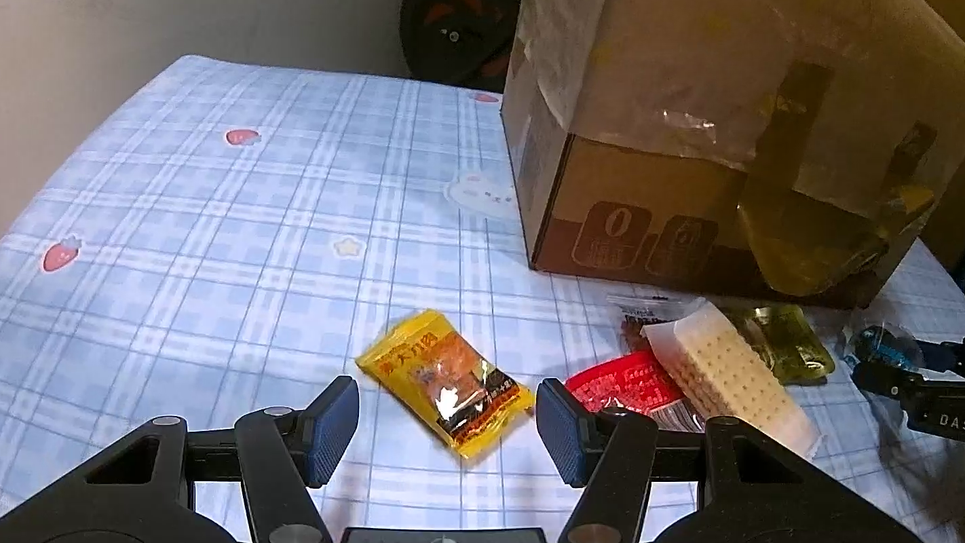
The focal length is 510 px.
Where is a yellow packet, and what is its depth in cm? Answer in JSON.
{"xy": [423, 361], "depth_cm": 21.5}
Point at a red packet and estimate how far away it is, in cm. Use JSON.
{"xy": [634, 383], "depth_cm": 23.0}
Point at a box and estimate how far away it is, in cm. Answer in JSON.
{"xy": [732, 107], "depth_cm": 20.6}
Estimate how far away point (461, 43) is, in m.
1.230
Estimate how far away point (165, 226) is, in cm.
27.0
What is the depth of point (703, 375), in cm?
21.5
